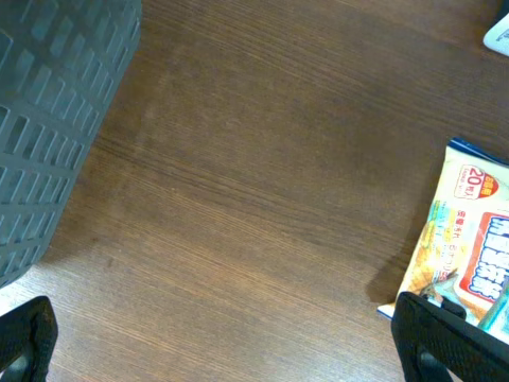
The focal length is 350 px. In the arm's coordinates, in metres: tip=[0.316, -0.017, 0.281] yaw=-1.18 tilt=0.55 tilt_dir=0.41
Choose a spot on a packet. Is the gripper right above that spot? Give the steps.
Packet: at (495, 222)
Spot straight below the gripper: (227, 246)
Gap right in the image ≈ 0.283 m
Gap up in the image ≈ 0.028 m
Image right, in the arm's axes = (cos(yaw), sin(yaw)) = (cos(-1.18), sin(-1.18)) = (0.381, -0.925)
Image up, in the arm's axes = (-sin(yaw), cos(yaw)) = (0.925, 0.381)
Move = gap right · image right + gap up · image up = 0.283 · (0.381, -0.925) + 0.028 · (0.925, 0.381) = (0.134, -0.251) m
New position = tip + move = (0.316, -0.017) + (0.134, -0.251) = (0.450, -0.268) m
Length of the move = √(0.134² + (-0.251)²) = 0.285 m
Lined up (within 0.02 m)? 0.285 ≥ 0.02, so no
